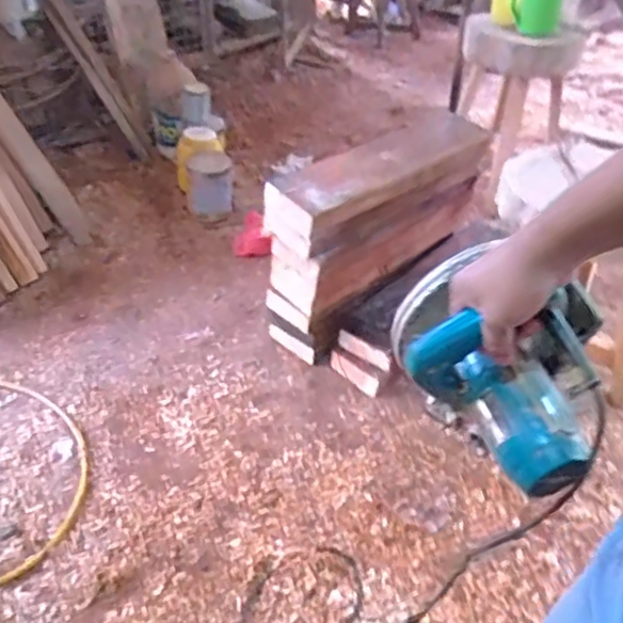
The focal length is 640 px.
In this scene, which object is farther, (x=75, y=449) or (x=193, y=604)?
(x=75, y=449)

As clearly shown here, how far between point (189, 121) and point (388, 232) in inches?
40.43

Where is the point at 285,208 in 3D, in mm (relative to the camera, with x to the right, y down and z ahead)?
(-60, -236, 1455)

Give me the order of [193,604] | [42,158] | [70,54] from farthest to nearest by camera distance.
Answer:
[70,54] → [42,158] → [193,604]

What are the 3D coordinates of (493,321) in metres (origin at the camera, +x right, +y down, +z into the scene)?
(0.155, 0.009, 0.541)

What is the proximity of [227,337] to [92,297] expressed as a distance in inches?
18.01

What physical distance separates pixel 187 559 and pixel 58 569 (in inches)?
10.35

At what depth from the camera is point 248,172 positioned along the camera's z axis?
8.065 ft

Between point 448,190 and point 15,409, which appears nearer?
point 15,409

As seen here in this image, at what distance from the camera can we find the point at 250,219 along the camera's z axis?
2241 mm

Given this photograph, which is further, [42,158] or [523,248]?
[42,158]

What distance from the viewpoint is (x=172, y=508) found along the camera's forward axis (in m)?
1.420

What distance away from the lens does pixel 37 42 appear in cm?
231.0

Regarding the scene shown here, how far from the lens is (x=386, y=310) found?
65.40 inches

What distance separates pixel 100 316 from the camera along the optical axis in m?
1.862

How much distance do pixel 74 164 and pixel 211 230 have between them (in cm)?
69.1

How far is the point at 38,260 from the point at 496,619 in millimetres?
1667

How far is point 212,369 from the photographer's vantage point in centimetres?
172.2

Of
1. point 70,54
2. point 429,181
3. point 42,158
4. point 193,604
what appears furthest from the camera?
point 70,54

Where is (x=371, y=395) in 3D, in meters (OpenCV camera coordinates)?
(0.158, 0.220, 1.666)

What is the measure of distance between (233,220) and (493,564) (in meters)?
1.400

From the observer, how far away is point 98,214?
7.244ft

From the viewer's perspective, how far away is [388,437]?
158.0 cm
